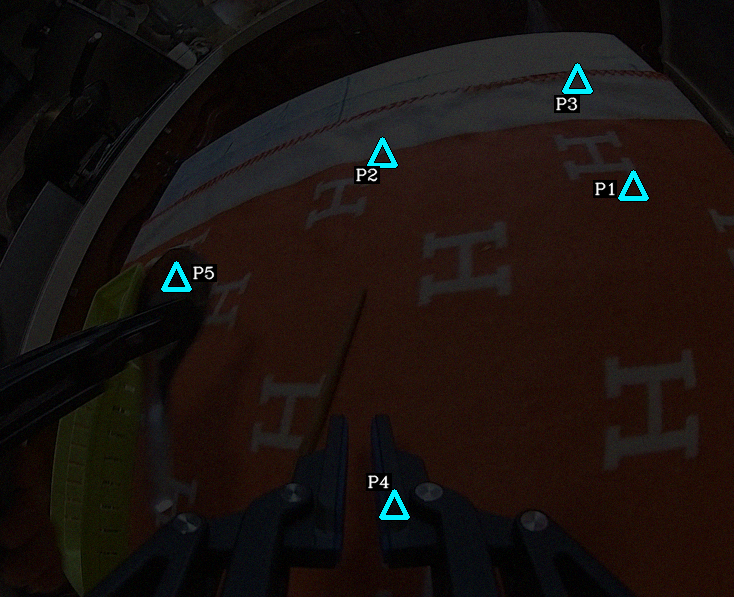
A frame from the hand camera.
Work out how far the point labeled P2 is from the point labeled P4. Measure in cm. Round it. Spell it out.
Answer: Twenty-three centimetres.
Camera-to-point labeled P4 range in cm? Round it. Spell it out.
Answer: Seven centimetres.
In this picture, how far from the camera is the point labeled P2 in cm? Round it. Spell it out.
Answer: Twenty-four centimetres.
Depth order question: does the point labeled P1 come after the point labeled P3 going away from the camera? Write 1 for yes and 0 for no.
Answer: 0
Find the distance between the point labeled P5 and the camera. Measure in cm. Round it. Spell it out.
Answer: Seventeen centimetres.
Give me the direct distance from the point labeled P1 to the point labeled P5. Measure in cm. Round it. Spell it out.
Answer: Twenty-six centimetres.
